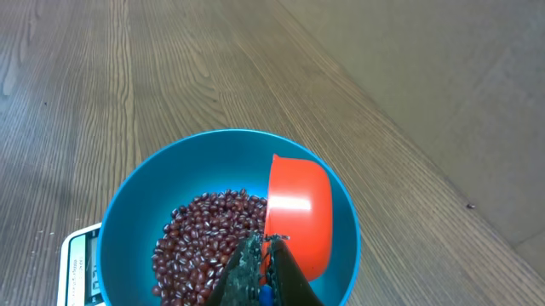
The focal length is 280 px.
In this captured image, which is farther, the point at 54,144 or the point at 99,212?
the point at 54,144

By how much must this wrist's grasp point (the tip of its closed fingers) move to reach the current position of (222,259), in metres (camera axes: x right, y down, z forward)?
(-0.035, 0.046, 0.111)

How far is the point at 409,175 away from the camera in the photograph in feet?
1.181

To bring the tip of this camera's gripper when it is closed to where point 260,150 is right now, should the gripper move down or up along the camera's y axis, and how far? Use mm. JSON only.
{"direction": "up", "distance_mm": 36}

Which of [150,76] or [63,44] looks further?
[63,44]

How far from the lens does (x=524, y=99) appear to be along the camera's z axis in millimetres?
267

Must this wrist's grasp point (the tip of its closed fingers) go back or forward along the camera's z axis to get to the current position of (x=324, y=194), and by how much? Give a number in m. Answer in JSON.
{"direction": "forward", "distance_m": 0.039}

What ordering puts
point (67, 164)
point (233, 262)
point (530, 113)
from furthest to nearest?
point (67, 164)
point (530, 113)
point (233, 262)

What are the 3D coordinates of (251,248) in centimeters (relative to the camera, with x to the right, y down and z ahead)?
(-0.5, 2.9, 8.1)

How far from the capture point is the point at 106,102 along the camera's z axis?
1.315 feet

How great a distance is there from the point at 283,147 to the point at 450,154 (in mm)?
251

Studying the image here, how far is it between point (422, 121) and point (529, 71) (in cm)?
13.3

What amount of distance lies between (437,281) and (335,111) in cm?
26.2

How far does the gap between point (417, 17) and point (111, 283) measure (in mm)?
427

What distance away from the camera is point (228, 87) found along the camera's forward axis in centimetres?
45.3

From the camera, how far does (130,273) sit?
18.2cm

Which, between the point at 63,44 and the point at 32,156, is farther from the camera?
the point at 63,44

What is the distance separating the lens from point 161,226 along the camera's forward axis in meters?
0.226

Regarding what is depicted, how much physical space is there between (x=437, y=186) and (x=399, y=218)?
0.273 feet

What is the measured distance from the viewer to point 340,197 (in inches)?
8.02

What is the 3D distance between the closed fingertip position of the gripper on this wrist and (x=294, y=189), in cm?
4.2

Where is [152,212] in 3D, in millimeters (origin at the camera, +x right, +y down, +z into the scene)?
(-94, 49, 219)

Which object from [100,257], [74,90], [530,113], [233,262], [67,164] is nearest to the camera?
[233,262]

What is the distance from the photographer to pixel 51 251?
254 mm

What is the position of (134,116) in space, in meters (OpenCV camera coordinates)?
(-0.190, -0.049, 0.385)

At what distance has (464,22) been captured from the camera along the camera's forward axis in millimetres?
303

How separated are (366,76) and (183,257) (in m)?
0.412
